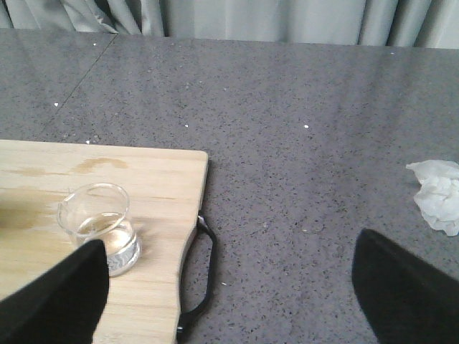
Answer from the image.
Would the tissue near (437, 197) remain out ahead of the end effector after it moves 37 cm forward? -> No.
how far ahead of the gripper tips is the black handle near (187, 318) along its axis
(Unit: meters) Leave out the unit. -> 0.104
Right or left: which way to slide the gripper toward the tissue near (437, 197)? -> right
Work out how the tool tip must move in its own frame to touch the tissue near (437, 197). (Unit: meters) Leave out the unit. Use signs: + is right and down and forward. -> (0.200, 0.079, 0.207)
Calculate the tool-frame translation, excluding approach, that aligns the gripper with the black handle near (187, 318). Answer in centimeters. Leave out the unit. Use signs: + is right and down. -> (-3.2, 12.5)
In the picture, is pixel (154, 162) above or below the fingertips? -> Above.
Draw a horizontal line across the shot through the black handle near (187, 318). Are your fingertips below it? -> No.
